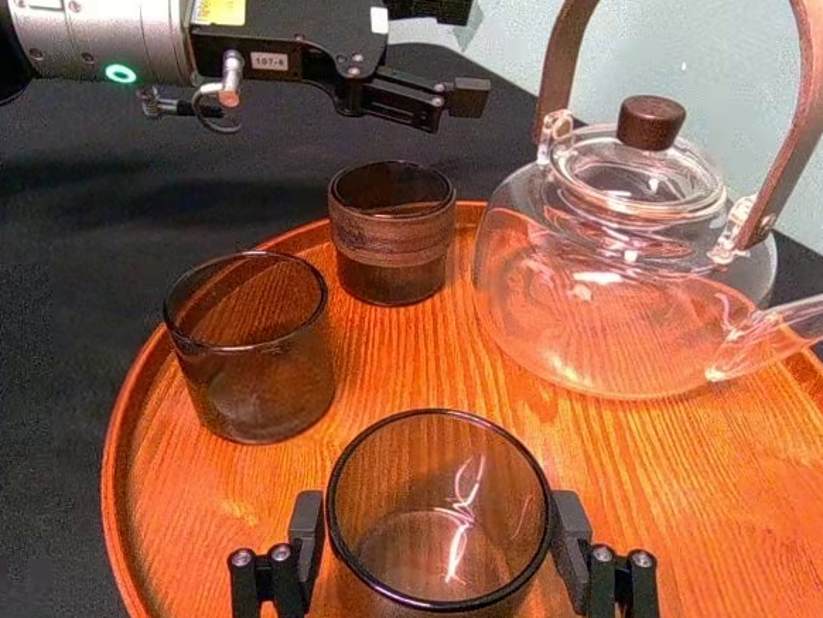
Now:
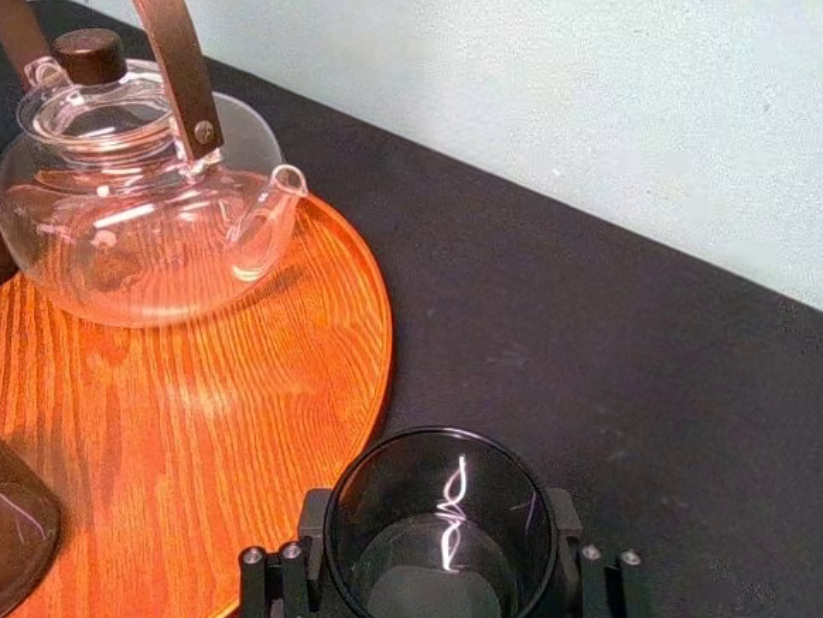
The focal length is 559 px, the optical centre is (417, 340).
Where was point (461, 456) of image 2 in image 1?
out of view
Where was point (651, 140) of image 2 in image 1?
out of view
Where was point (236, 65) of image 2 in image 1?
hidden
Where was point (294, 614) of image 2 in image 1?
on the gripper
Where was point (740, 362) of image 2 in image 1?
out of view
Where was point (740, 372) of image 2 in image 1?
out of view
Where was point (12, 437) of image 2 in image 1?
hidden
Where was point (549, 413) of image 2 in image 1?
out of view
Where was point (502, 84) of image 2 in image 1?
out of view
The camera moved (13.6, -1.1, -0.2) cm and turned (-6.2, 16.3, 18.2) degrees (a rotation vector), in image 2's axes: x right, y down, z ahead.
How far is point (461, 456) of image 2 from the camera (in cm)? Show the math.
Same point in image 1: out of view, so can't triangulate
Depth by eye ≈ 18.2 cm
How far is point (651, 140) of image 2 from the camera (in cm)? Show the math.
Same point in image 1: out of view, so can't triangulate
Depth by eye ≈ 31.2 cm
